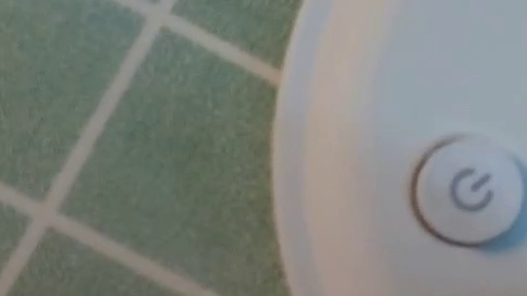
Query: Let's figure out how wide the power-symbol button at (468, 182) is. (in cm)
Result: About 1.6 centimetres across.
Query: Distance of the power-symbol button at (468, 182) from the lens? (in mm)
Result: Approximately 138 millimetres.
